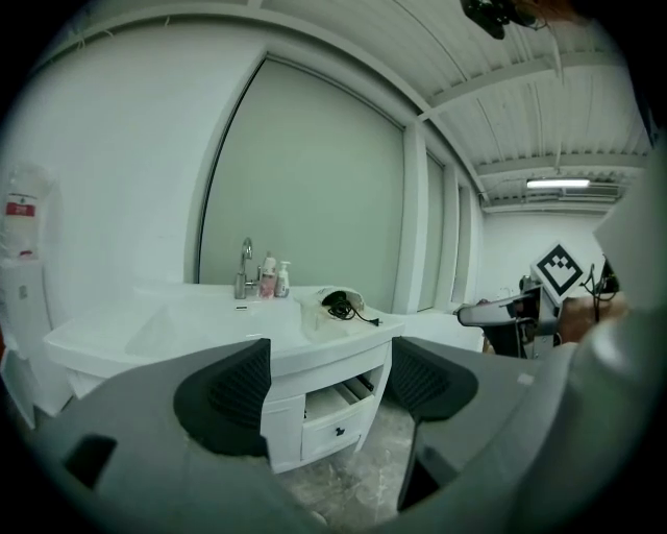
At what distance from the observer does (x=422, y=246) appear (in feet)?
4.64

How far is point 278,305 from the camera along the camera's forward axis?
650 mm

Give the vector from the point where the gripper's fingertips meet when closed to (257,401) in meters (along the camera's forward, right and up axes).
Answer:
(-0.047, -0.048, -0.019)

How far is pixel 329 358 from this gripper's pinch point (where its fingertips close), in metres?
0.30

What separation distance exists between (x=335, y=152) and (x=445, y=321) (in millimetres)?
1825

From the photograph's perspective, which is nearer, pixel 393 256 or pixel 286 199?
pixel 286 199

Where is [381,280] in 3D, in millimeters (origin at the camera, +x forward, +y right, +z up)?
(1375, 431, -136)

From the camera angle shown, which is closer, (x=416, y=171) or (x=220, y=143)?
(x=220, y=143)

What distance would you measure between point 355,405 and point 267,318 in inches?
18.68

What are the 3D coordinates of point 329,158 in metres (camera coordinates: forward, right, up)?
(0.998, -0.030, 0.765)

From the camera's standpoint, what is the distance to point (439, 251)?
1.98 meters

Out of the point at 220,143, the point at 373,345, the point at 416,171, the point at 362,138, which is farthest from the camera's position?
the point at 416,171

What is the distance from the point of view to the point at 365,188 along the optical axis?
46.84 inches

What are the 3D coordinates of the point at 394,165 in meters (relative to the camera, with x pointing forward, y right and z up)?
(1.370, 0.607, 1.003)

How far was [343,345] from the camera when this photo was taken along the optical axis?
366 mm

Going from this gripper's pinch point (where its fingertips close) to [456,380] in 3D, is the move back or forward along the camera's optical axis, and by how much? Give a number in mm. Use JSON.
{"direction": "back", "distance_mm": 71}

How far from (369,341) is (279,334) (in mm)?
358

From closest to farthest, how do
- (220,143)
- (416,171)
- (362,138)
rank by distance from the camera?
(220,143)
(362,138)
(416,171)

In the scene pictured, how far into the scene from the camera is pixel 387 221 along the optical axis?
1352mm

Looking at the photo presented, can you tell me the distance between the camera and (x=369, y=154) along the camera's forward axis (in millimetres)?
1186

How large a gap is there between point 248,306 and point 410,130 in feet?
7.39

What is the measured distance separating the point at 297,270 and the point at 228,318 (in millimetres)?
499

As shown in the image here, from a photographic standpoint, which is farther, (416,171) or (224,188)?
(416,171)

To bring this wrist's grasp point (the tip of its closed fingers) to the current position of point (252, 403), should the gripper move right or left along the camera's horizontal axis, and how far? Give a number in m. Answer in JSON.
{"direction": "left", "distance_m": 0.049}

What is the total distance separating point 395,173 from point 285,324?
5.294 ft

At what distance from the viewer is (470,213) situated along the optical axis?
224.1cm

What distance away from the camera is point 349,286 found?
3.892ft
